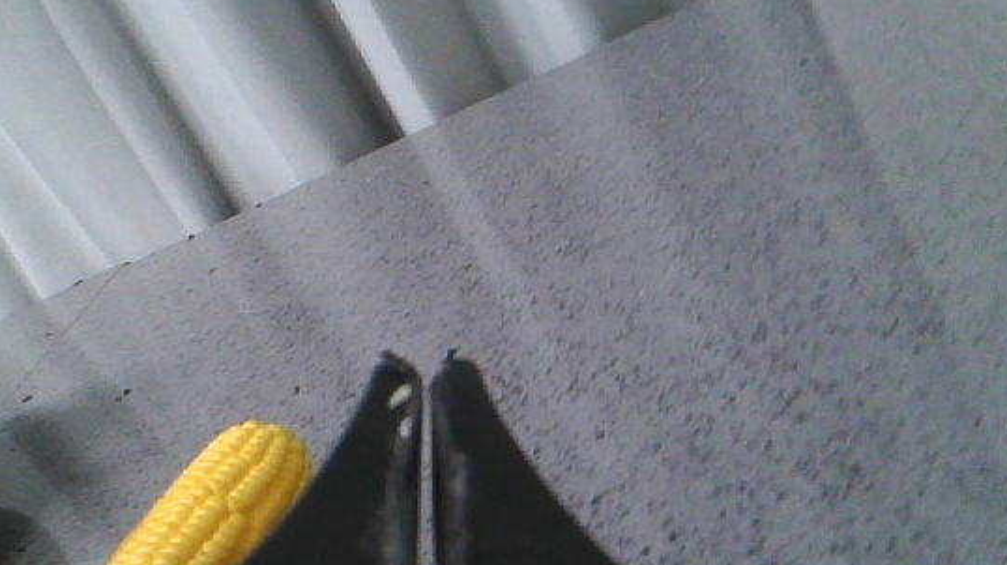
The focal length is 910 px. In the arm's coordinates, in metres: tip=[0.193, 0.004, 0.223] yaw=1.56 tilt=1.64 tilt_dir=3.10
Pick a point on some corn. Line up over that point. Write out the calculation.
Corn: pixel (236, 492)
Spot straight below the gripper: below the image
Error right in the image ~ -0.094 m
Error up in the image ~ 0.128 m
Image right, in the arm's axes = (cos(yaw), sin(yaw)) = (cos(1.56), sin(1.56)) = (0.011, 1.000)
Image up, in the arm's axes = (-sin(yaw), cos(yaw)) = (-1.000, 0.011)
Move = error right * image right + error up * image up = -0.094 * (0.011, 1.000) + 0.128 * (-1.000, 0.011) = (-0.129, -0.093) m
New position = tip + move = (0.193, 0.004) + (-0.129, -0.093) = (0.064, -0.089) m
Length of the move = sqrt((-0.129)**2 + (-0.093)**2) = 0.159 m
Lined up before the move (within 0.02 m)? 0.159 >= 0.02, so no
